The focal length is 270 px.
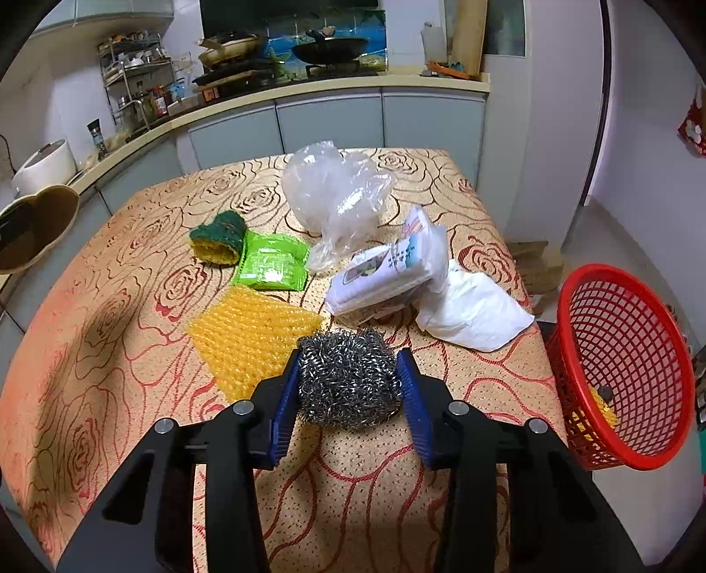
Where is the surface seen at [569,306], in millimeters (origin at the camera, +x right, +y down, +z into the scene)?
(169, 15, 163)

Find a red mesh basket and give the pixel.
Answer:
[620, 367]

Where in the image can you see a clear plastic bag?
(340,194)

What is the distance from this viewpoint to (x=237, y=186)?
1.146ft

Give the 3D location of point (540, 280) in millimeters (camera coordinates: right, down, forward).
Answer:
(640, -22, 780)

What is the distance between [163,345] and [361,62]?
1.438 m

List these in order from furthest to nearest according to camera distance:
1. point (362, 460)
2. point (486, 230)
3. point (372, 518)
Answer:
point (486, 230)
point (362, 460)
point (372, 518)

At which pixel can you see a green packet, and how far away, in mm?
(271,264), 195 mm

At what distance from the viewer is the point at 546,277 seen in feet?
2.530

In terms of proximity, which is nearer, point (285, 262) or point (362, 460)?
point (362, 460)

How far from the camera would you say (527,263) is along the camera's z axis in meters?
0.837

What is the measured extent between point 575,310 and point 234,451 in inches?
12.01

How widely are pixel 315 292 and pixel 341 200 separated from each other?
6.9 cm

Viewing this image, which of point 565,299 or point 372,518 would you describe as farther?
point 565,299

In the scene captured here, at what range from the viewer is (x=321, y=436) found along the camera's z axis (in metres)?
0.122

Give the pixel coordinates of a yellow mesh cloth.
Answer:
(251, 335)

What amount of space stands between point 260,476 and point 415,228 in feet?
0.493

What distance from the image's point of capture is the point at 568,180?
654mm

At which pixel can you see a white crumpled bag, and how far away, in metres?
[473,309], 0.141 metres

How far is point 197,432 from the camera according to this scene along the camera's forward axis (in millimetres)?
68

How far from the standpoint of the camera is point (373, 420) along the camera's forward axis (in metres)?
0.110

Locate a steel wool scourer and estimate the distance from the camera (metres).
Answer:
(349, 380), 0.106 metres

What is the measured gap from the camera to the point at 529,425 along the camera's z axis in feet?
0.207
